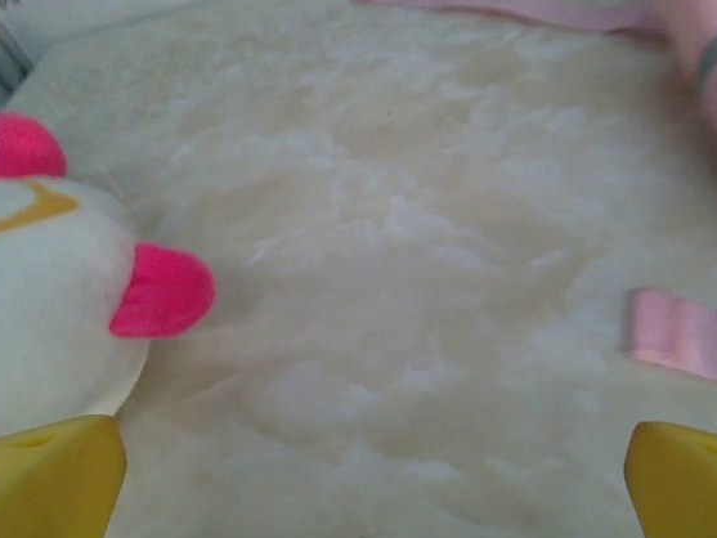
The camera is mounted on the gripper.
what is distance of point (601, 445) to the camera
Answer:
13.8 centimeters
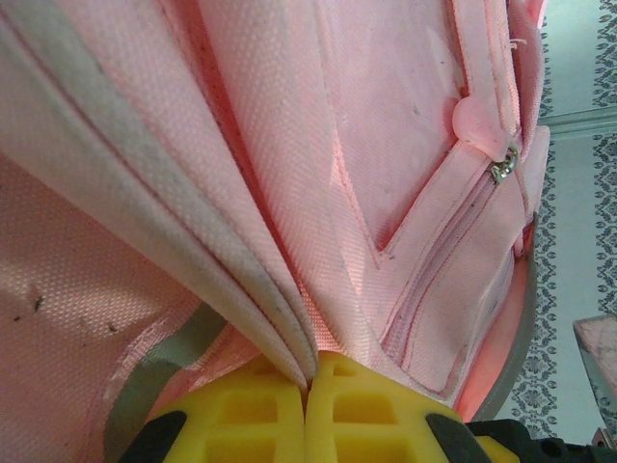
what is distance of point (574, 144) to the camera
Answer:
76.0 centimeters
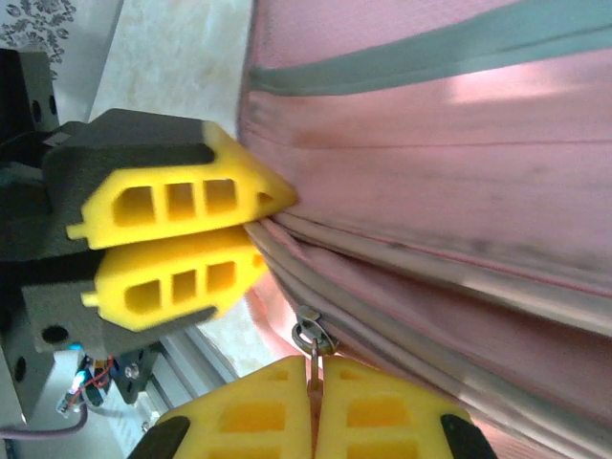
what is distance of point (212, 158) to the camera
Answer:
10.3 centimeters
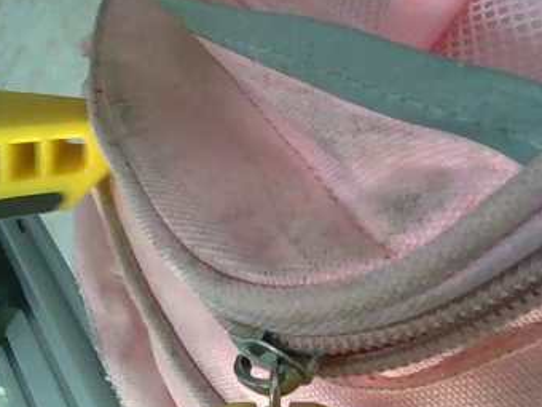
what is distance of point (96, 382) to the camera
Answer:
33.4 centimeters
